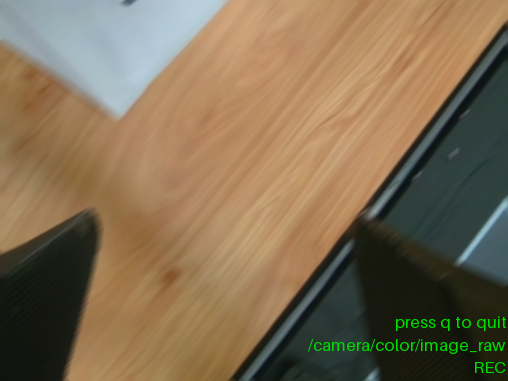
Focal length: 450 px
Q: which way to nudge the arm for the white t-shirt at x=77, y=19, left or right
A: left
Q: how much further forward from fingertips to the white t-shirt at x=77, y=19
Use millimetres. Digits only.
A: 160
